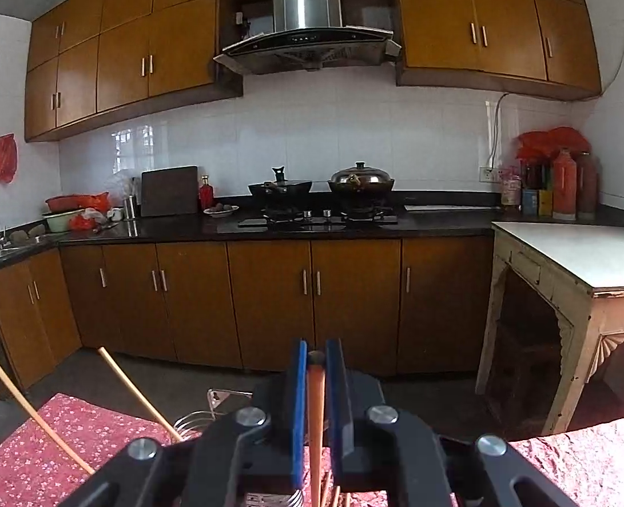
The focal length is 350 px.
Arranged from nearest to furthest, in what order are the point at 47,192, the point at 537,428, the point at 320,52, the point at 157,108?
the point at 537,428 → the point at 320,52 → the point at 157,108 → the point at 47,192

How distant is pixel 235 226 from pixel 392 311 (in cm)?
82.8

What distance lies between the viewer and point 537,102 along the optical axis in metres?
1.642

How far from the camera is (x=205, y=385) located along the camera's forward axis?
1628mm

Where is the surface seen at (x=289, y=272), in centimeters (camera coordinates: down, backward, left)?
(8.2, -152.5, 9.7)

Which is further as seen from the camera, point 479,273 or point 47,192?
point 47,192

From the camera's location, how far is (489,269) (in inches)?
54.57

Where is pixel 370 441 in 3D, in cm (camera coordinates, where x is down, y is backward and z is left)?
(4.4, -7.4, -1.4)

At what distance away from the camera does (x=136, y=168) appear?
2.129 m

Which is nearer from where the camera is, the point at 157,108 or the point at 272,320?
the point at 272,320

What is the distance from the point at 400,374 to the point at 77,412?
4.690 feet

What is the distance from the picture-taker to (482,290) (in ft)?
4.642

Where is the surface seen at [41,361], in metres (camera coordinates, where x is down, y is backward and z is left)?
(0.607, -1.504, 1.556)

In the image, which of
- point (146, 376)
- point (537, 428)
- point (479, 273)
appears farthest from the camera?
point (146, 376)

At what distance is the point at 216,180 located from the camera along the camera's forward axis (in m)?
2.059

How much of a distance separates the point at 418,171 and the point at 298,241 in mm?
864

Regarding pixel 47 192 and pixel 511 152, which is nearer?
pixel 511 152

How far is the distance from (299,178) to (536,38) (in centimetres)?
154.3

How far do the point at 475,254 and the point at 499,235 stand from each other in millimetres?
159

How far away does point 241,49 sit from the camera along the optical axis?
4.650 feet

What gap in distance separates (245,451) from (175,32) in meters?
2.016

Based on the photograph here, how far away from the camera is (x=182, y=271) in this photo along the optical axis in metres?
1.604

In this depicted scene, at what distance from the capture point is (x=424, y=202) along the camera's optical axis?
6.208 ft
